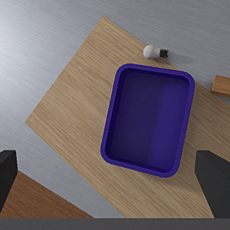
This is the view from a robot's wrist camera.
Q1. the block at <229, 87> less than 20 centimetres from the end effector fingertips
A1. no

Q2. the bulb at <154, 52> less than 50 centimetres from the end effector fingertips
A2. yes

